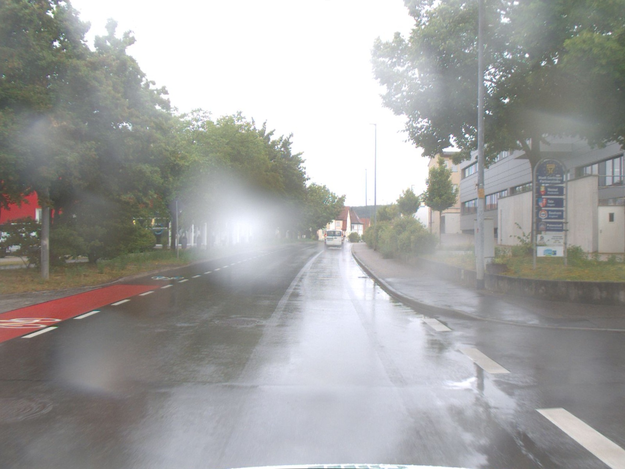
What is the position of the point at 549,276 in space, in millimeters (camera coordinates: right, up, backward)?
(4986, -837, -13173)

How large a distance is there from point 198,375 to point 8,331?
164 inches

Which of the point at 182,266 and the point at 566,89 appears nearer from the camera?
the point at 566,89

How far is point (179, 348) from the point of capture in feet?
27.2

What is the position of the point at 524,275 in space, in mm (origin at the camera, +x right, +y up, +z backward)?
(4699, -871, -13867)

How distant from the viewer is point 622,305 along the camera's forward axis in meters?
11.1

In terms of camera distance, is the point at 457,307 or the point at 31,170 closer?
the point at 457,307

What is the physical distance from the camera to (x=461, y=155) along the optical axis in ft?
65.2

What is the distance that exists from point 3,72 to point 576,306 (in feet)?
43.5

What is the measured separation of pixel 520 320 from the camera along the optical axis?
10.7m

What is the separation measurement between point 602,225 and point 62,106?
24273 millimetres

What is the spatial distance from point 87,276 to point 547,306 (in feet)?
41.3

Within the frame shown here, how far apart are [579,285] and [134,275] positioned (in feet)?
42.4

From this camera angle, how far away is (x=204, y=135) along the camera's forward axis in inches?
1209

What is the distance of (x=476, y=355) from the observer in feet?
26.7

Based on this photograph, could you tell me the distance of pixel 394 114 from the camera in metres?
18.4

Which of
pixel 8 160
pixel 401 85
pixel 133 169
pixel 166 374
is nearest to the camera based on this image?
pixel 166 374

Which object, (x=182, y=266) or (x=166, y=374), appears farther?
(x=182, y=266)

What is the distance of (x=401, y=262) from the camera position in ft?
96.9

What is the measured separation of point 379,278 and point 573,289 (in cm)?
889

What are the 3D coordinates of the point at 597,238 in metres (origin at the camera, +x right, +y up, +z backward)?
(13.40, -0.21, -29.44)

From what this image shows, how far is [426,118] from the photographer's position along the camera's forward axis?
17558mm

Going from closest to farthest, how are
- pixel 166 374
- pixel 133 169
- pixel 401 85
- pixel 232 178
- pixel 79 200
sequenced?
pixel 166 374 → pixel 401 85 → pixel 133 169 → pixel 79 200 → pixel 232 178
